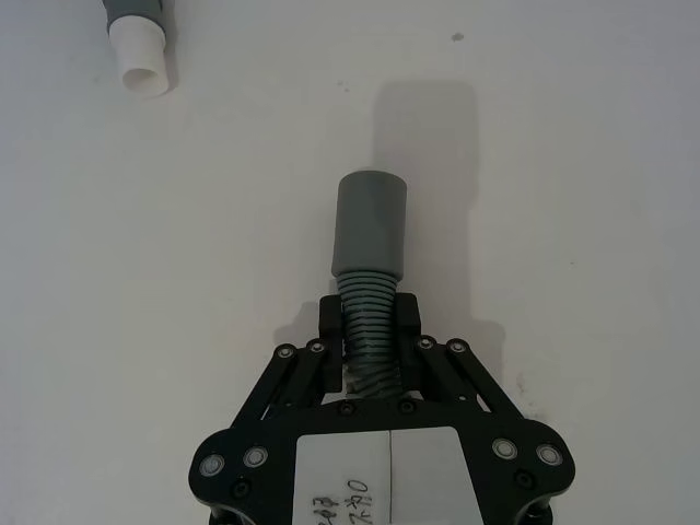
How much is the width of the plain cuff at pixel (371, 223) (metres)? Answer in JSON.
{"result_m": 0.028}

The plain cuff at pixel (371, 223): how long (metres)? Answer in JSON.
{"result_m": 0.043}

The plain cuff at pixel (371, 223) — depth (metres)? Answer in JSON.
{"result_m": 0.175}

